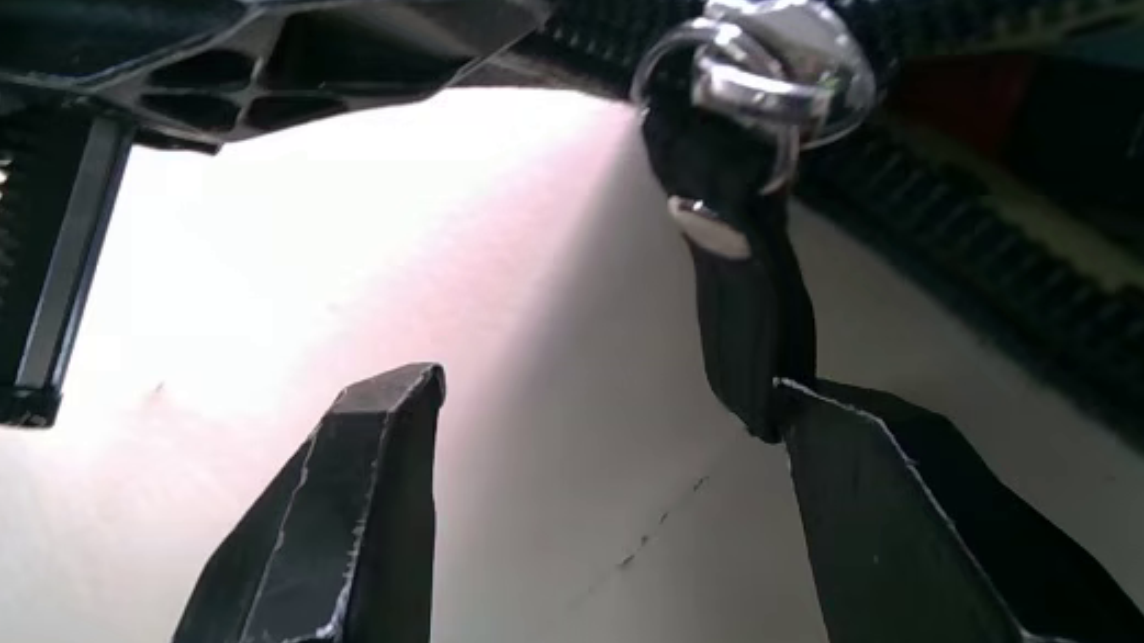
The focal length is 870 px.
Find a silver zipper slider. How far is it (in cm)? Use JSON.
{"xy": [780, 64], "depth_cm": 7.5}
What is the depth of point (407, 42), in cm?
8.0
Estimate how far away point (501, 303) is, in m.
0.142
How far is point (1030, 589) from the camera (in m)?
0.061
